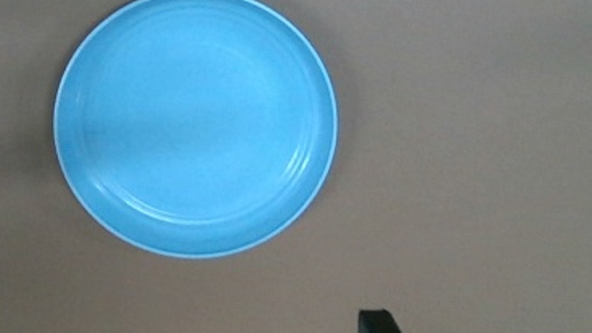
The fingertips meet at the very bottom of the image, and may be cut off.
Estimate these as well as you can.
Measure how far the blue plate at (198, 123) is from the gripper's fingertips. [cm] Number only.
29
